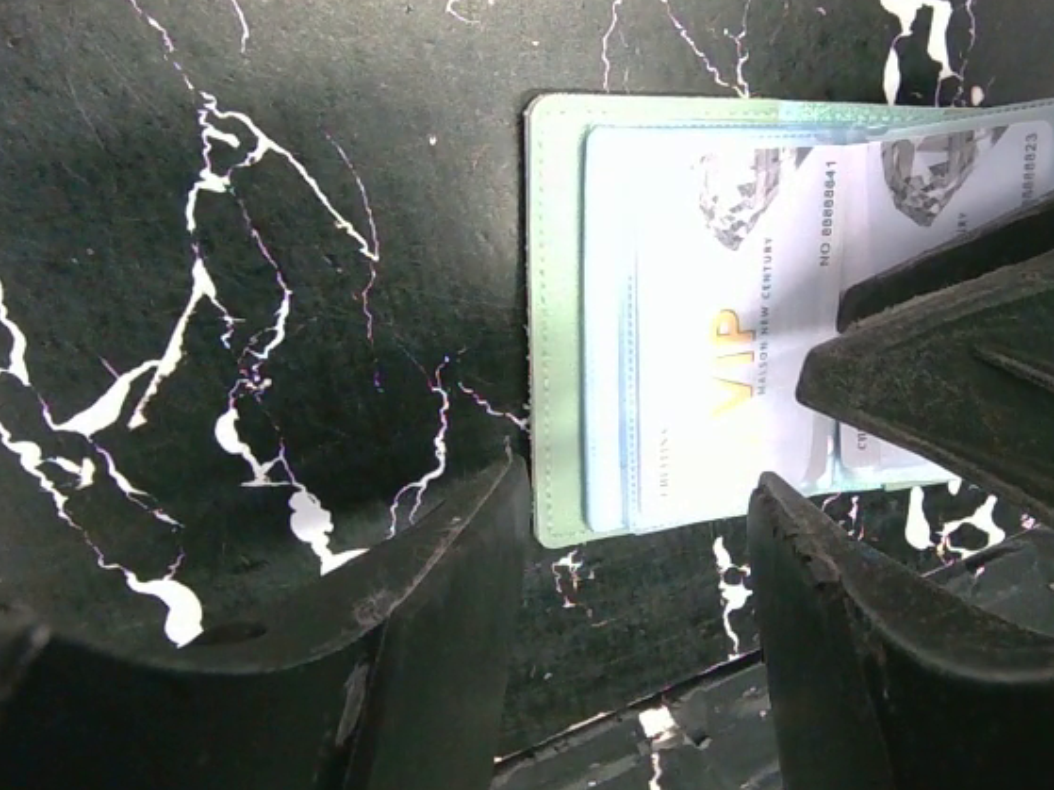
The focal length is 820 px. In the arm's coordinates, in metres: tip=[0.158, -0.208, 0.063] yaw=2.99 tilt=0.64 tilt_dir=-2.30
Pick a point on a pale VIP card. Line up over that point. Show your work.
Pale VIP card: pixel (734, 204)
Going straight down, the gripper lands at: (561, 400)
Gap right in the picture ~ 0.039 m
Gap up in the picture ~ 0.043 m
Picture right, in the arm's axes = (cos(yaw), sin(yaw)) = (cos(2.99), sin(2.99)) = (-0.989, 0.151)
Picture up, in the arm's axes = (-sin(yaw), cos(yaw)) = (-0.151, -0.989)
Move = gap right * picture right + gap up * picture up = 0.039 * (-0.989, 0.151) + 0.043 * (-0.151, -0.989) = (-0.045, -0.037) m
Target = tip + move = (0.158, -0.208) + (-0.045, -0.037) = (0.113, -0.245) m
Distance to move = sqrt((-0.045)**2 + (-0.037)**2) = 0.058 m
Lined up before moving (within 0.02 m)? 0.058 >= 0.02, so no
